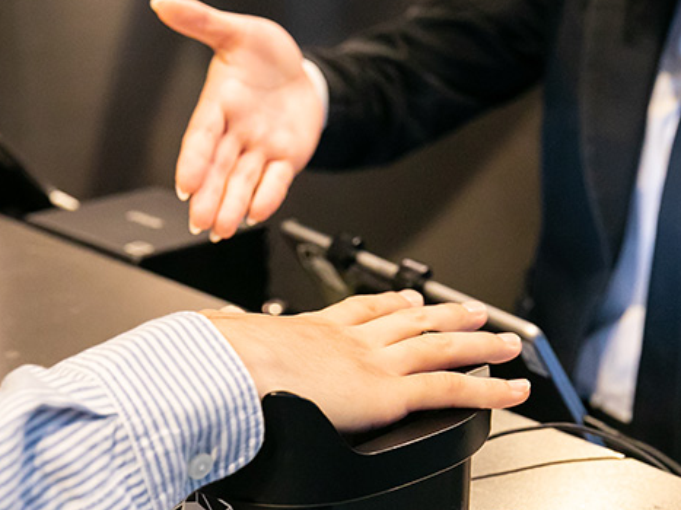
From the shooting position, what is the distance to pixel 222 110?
124cm

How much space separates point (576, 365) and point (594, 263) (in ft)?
0.49

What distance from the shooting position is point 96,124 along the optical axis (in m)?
2.32

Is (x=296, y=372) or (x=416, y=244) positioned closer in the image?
(x=296, y=372)

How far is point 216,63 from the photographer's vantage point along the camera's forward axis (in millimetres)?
1287

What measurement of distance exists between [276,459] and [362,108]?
1002 mm

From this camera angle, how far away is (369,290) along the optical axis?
1.06m

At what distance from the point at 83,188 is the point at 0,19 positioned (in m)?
0.38

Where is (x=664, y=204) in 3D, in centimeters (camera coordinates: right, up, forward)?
(42, 6, 144)

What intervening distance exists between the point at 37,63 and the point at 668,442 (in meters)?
1.39

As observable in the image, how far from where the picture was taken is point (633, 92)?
4.96 feet

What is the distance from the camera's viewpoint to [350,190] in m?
2.43

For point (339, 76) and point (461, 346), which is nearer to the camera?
point (461, 346)

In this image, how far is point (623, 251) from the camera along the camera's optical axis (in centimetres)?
153

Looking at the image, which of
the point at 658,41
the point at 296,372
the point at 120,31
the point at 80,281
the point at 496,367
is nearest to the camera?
the point at 296,372

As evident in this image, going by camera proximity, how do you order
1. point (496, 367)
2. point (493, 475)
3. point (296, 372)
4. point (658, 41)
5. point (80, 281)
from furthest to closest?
point (658, 41) → point (80, 281) → point (496, 367) → point (493, 475) → point (296, 372)

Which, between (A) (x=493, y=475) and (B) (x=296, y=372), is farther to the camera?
(A) (x=493, y=475)

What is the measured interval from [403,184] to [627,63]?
0.93m

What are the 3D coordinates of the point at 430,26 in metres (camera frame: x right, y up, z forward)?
(0.14, 0.35, 1.74)

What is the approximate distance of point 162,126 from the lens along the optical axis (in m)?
2.39

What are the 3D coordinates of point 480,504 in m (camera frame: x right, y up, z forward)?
(0.10, -0.18, 0.83)

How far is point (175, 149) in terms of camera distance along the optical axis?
2415 millimetres

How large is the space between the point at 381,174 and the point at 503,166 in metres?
0.27
